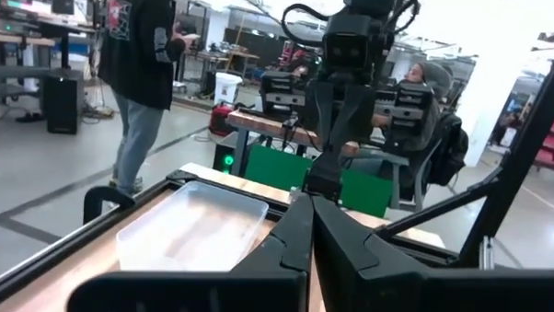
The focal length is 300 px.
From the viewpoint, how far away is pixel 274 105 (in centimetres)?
35.6

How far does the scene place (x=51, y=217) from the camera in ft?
6.175

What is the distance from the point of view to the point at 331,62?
1.054 feet

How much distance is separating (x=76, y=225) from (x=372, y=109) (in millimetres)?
2106

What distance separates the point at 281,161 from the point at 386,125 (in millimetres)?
1360

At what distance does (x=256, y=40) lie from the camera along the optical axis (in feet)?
16.095

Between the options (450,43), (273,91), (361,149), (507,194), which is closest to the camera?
(273,91)

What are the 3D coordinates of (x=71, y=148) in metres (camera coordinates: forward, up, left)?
(2.844, 0.070, 1.940)

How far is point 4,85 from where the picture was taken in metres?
3.315

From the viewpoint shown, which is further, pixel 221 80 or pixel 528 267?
pixel 221 80

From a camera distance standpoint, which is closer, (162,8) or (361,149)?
(162,8)

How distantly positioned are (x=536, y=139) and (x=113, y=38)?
73.69 inches

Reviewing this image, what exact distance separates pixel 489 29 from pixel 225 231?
16.949 feet

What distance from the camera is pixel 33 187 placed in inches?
84.71

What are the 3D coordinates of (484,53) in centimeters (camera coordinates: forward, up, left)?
(425.5, 150.0, -304.5)

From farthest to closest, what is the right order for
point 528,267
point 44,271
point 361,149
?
1. point 528,267
2. point 361,149
3. point 44,271

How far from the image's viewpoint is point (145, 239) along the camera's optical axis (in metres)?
0.531

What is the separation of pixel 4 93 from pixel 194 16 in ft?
9.664

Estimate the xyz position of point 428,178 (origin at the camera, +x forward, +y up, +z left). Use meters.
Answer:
(2.020, -0.152, -1.047)

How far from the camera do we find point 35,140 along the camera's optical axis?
2.850m

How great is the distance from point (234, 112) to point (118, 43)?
72.1cm

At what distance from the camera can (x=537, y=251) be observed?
9.107 feet

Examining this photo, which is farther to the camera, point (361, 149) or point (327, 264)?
point (361, 149)
